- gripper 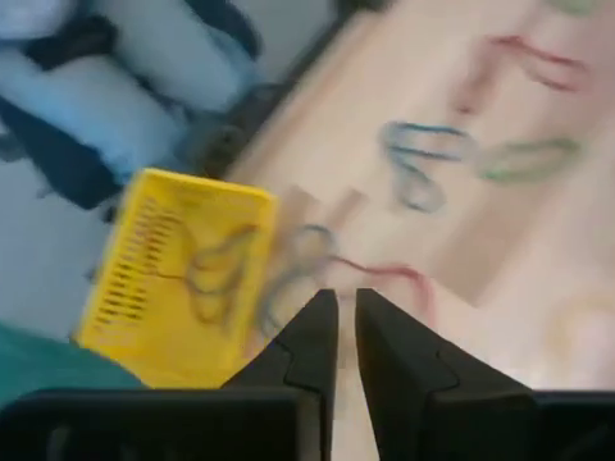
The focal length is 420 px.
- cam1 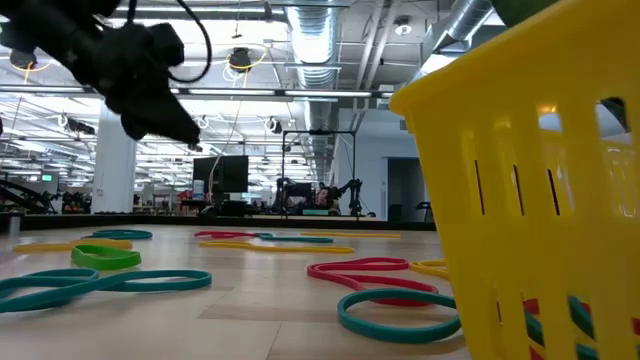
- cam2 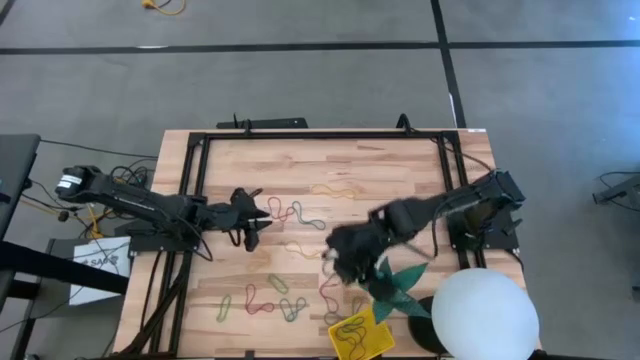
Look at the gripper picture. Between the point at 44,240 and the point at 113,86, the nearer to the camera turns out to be the point at 113,86.
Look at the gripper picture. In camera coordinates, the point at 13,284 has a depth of 1282 millimeters.
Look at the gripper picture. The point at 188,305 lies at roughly 340 millimeters from the camera.
